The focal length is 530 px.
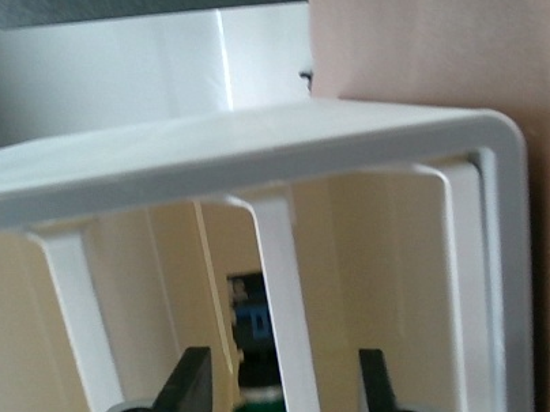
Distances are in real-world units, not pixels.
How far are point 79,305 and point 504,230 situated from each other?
14.4cm

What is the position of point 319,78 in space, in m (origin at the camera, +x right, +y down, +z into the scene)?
(0.050, -0.142, 0.579)

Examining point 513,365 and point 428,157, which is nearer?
point 428,157

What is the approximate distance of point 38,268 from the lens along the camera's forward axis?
0.29 m

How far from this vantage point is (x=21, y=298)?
27.0 cm

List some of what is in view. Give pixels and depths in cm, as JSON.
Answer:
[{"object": "white drawer-front bar", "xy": [283, 299], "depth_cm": 18.0}, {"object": "green-capped button", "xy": [260, 408], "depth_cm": 27.0}]

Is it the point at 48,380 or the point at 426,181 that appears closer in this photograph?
the point at 426,181

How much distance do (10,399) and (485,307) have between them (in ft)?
0.68

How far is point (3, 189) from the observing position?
0.17 meters

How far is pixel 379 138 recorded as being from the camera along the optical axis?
16.3 centimetres

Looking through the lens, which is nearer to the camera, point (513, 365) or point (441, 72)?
point (513, 365)

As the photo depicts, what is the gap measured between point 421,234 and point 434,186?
2.8 cm

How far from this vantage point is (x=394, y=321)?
0.864ft

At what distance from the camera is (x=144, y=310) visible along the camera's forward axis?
0.775 feet

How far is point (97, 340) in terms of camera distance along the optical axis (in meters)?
0.18

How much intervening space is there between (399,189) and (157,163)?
10.6cm

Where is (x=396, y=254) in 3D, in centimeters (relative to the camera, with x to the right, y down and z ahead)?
(5.7, 2.3, 24.5)

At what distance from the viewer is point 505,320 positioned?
0.18 m
